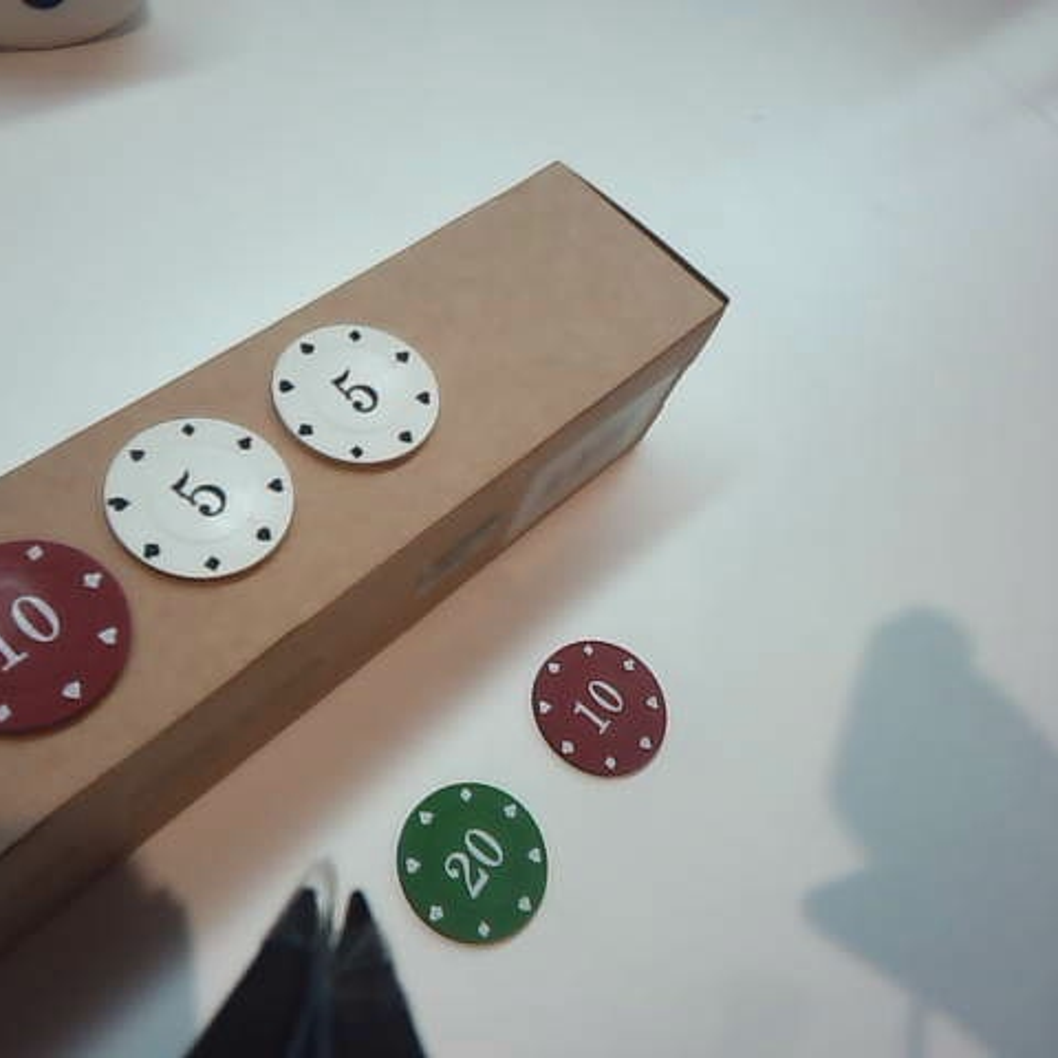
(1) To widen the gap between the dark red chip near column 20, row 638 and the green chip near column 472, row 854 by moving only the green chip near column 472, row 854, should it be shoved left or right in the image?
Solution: right
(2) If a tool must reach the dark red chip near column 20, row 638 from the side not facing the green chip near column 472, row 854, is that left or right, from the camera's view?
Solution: left
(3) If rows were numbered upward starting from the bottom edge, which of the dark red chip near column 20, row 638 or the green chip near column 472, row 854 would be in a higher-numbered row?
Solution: the dark red chip
